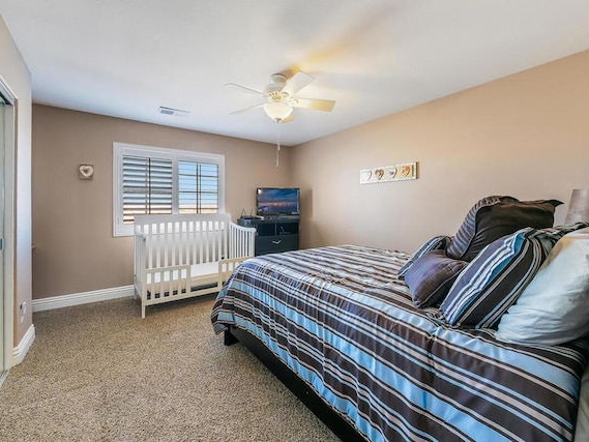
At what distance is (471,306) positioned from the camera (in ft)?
3.57

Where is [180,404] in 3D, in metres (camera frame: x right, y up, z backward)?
(-0.71, -1.14, -1.72)

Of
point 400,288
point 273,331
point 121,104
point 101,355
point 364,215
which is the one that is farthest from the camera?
point 364,215

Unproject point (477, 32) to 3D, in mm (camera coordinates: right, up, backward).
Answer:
(1274, 1315, -1991)

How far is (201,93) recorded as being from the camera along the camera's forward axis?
292 centimetres

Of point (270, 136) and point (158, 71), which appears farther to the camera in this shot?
point (270, 136)

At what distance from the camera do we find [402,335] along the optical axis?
1169mm

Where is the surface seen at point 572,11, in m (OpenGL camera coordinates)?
(1.74, 1.31, -1.80)

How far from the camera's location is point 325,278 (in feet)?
5.81

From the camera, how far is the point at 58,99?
304cm

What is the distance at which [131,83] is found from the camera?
2.68 m

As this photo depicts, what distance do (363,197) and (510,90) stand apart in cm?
193

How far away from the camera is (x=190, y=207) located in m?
4.26

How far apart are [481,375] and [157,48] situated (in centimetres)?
274

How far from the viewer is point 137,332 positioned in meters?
2.67

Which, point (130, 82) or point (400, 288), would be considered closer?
point (400, 288)

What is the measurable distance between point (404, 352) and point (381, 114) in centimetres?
321

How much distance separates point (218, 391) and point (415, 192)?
293 centimetres

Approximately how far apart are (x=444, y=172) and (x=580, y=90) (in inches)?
45.8

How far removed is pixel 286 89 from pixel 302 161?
275 cm

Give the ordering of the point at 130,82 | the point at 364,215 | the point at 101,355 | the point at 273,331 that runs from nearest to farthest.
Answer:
1. the point at 273,331
2. the point at 101,355
3. the point at 130,82
4. the point at 364,215

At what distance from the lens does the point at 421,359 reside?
3.53 ft

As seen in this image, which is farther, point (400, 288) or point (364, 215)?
point (364, 215)
